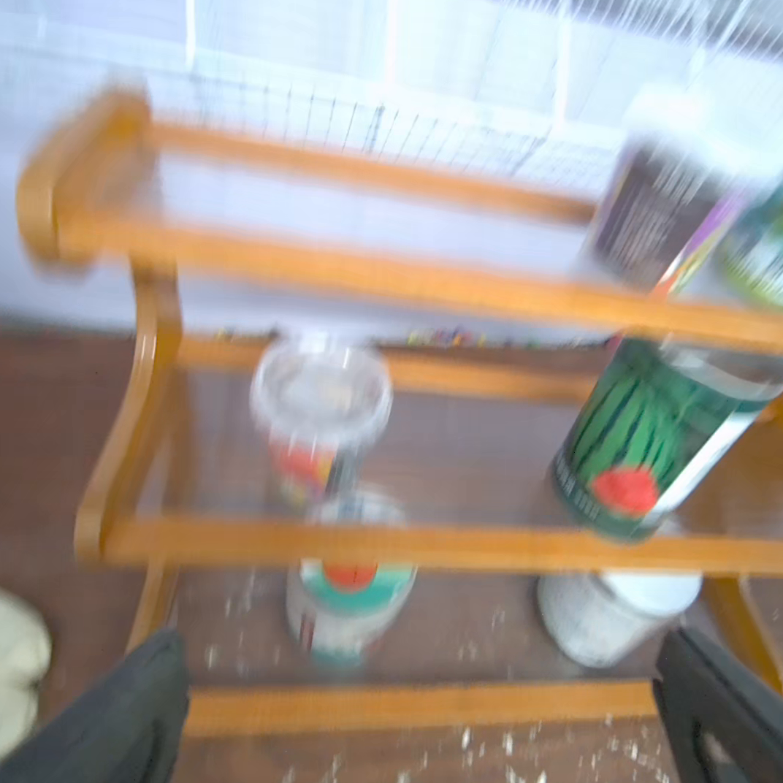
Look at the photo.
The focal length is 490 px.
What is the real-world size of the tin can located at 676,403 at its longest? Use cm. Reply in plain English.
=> The true length of the tin can located at 676,403, not its pixel size, is 11.7 cm.
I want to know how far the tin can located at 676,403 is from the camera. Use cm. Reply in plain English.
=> The tin can located at 676,403 lies at roughly 23.1 cm from the camera.
